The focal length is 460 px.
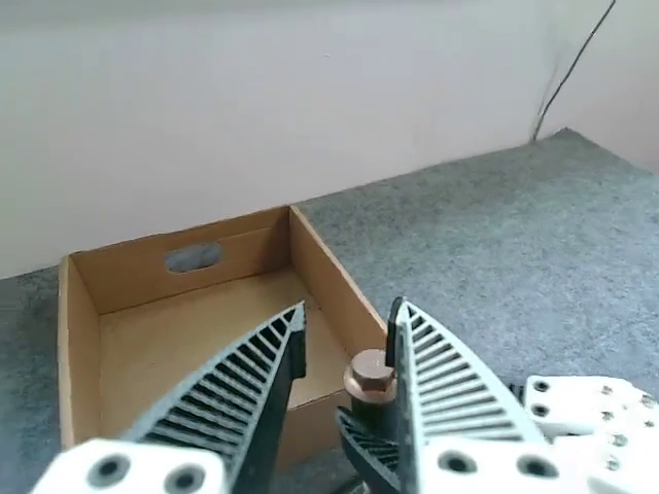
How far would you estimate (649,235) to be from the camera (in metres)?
0.496

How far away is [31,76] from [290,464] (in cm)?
33.2

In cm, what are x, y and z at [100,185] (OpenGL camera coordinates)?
(-20.5, 5.5, -41.8)

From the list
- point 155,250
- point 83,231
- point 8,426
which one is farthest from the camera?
point 83,231

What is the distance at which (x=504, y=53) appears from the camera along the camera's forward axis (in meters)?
0.572

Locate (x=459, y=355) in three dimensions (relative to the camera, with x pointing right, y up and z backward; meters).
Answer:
(0.025, -0.021, -0.089)

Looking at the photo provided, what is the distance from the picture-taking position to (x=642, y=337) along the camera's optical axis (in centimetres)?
37.5

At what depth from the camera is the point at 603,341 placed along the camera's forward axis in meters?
0.370

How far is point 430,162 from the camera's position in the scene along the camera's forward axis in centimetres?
61.2

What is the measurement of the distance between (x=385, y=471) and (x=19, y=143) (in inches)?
14.75

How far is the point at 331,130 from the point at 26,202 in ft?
0.970

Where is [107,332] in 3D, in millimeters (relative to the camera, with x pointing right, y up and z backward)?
(-176, -68, -370)

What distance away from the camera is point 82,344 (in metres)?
0.314

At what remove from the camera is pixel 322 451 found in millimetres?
291

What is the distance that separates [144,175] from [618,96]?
2.357ft

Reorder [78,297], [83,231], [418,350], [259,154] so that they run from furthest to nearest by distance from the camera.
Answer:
[259,154] → [83,231] → [78,297] → [418,350]

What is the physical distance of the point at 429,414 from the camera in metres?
0.078

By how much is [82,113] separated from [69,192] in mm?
73

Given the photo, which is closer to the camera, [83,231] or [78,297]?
[78,297]

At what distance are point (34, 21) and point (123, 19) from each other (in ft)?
0.197

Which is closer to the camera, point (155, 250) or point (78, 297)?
point (78, 297)

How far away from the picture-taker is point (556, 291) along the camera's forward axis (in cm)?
41.9

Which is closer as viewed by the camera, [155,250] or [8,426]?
[8,426]
